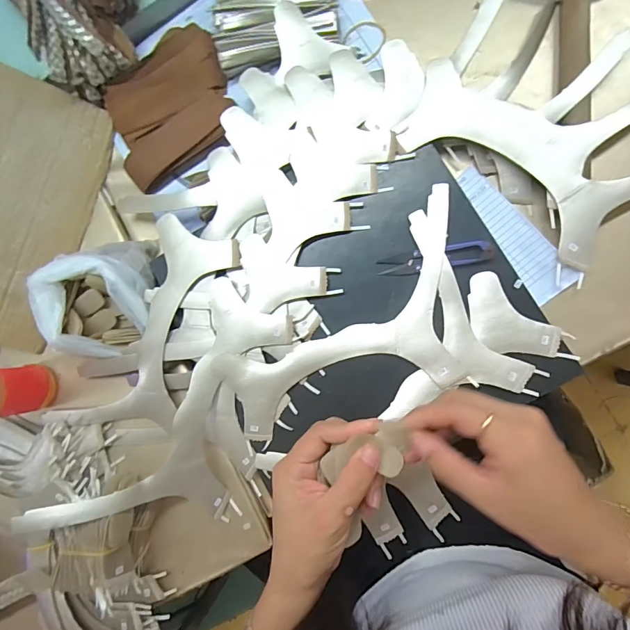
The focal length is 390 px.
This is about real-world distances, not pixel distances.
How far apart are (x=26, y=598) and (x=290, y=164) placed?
1.661ft

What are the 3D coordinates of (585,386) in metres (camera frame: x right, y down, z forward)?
(0.683, 0.180, 0.991)

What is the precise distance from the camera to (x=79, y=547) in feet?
1.142

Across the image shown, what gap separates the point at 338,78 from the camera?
379 millimetres

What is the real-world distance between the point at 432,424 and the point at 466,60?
0.356 metres

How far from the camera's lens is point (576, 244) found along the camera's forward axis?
349mm

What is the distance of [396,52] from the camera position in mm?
368

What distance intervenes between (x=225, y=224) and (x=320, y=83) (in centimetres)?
16.6

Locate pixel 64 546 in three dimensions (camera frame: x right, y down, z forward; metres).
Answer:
(-0.223, 0.205, 0.349)

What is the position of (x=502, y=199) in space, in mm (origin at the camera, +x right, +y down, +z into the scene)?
(179, -110, 375)

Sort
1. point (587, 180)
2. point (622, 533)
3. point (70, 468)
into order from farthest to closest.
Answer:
point (70, 468) → point (587, 180) → point (622, 533)

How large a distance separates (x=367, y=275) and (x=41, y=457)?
0.381m

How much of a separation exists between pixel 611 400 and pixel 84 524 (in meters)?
1.154

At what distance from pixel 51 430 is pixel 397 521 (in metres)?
0.360

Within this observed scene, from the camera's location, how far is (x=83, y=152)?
0.435m

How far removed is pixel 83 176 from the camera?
436 millimetres

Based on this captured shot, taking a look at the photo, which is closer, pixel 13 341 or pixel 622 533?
pixel 622 533

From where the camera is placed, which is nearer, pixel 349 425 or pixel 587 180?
pixel 349 425

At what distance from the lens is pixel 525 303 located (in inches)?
13.83

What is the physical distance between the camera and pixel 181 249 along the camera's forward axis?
1.289 ft

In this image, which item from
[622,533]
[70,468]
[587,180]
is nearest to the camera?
[622,533]

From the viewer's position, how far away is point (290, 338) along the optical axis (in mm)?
375
